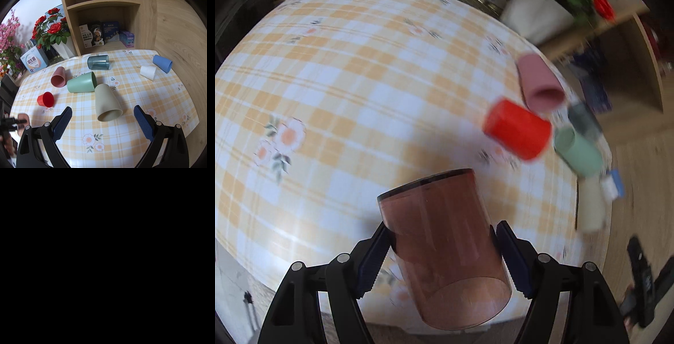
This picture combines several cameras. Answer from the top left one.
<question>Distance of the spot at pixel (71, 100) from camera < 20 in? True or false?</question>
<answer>true</answer>
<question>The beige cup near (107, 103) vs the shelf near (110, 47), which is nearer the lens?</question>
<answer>beige cup</answer>
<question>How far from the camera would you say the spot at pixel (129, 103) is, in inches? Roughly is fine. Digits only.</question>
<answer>10</answer>
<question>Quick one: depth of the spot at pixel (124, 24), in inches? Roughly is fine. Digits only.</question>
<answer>23</answer>
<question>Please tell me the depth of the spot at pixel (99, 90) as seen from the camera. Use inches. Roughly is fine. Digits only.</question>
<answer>10</answer>
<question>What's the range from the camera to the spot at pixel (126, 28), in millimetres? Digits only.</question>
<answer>565</answer>
